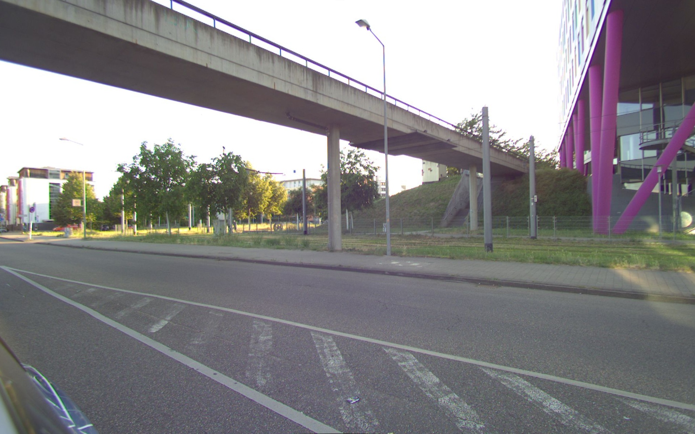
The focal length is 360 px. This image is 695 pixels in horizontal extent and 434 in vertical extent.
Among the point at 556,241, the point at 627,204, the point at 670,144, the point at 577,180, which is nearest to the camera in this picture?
the point at 556,241

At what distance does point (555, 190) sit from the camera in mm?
33232

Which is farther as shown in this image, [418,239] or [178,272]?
[418,239]

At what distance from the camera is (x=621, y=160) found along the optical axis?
101ft

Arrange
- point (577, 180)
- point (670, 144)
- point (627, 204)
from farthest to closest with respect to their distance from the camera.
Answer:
point (577, 180)
point (627, 204)
point (670, 144)

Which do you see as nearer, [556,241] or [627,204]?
[556,241]

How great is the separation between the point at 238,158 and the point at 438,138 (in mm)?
12726

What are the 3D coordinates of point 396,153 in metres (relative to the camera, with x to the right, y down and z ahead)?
(3.76, -4.17, 24.77)

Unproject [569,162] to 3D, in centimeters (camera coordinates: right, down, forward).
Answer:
(2750, -626, 4358)

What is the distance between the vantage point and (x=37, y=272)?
11.0 meters

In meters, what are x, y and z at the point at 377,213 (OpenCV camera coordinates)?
(4.29, -0.20, 44.20)

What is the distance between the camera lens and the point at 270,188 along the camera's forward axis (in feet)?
182

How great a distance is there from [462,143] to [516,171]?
14.9 meters

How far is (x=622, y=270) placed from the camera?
9.63 m

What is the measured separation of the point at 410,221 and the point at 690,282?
31710 mm

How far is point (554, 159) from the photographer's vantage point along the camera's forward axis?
6800 cm

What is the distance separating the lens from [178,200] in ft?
88.7

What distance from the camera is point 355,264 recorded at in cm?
1222

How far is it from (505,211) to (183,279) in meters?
31.8

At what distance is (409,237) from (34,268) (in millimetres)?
21489

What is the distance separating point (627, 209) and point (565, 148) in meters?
26.4

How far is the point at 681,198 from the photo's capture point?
79.8 feet

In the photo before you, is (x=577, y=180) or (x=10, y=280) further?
(x=577, y=180)
